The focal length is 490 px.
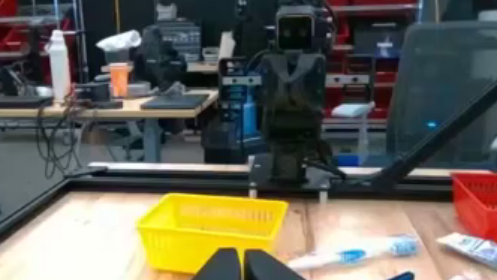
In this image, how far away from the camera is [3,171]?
3.665 metres

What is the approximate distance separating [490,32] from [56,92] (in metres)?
2.012

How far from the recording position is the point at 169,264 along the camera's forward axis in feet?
1.656

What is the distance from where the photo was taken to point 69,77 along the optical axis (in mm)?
2391

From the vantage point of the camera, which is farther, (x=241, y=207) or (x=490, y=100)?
(x=490, y=100)

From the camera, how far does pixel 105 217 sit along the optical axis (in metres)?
0.669

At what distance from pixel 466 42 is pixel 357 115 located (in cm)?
56.2

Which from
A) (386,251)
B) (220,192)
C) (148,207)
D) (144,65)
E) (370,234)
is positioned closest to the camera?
(386,251)

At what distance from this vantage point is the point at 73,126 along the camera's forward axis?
2.168m

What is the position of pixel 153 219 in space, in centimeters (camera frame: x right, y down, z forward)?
(-11.0, 9.1, 54.3)

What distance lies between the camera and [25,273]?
1.648 ft

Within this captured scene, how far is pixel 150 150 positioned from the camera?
2481mm

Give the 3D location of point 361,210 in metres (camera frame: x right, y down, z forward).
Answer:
(0.160, 0.102, 0.706)

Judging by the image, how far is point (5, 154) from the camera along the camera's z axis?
4170 millimetres

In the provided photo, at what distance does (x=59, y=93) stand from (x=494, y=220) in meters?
2.166

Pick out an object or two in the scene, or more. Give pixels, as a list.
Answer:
- yellow tray (208, 228)

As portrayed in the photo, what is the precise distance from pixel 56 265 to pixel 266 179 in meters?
0.355
